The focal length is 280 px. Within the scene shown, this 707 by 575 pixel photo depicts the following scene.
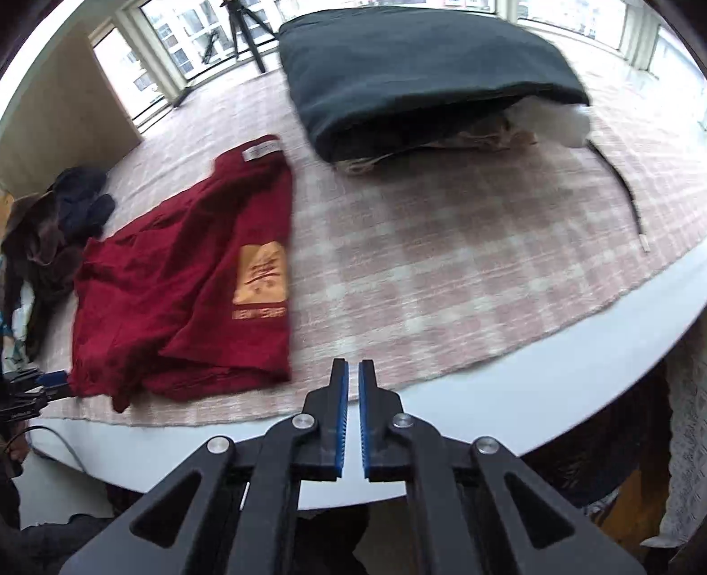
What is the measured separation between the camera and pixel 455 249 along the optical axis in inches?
7.27

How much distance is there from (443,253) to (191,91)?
616mm

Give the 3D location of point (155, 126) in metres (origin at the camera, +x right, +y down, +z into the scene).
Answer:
(-0.451, -0.373, 0.426)

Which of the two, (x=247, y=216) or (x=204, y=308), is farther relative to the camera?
(x=247, y=216)

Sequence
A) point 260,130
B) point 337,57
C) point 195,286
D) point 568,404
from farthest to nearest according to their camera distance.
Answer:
point 260,130, point 195,286, point 337,57, point 568,404

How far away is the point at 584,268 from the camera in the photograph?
0.16 meters

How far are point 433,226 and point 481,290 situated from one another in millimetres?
59

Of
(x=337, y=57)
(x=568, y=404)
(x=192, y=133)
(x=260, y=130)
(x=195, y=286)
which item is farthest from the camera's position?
(x=192, y=133)

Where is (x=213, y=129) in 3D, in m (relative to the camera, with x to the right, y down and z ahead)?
(-0.210, -0.240, 0.326)

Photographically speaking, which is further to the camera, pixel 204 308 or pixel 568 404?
pixel 204 308

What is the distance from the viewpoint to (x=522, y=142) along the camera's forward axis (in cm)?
20.1

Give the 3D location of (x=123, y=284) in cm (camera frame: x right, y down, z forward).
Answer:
(-25.9, -0.5, 23.0)

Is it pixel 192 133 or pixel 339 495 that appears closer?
pixel 339 495

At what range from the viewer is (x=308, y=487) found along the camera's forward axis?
14.4 cm

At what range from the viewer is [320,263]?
0.20 meters

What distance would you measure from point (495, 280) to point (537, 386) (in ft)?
0.25

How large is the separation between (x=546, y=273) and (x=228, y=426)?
0.26 meters

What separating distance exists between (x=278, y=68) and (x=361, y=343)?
508 mm

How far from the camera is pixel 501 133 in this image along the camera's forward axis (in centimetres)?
19.0

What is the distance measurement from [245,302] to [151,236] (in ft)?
0.57

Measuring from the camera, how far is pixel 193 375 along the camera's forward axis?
0.18 metres

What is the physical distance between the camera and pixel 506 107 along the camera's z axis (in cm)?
14.6

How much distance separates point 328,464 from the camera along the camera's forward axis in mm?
62
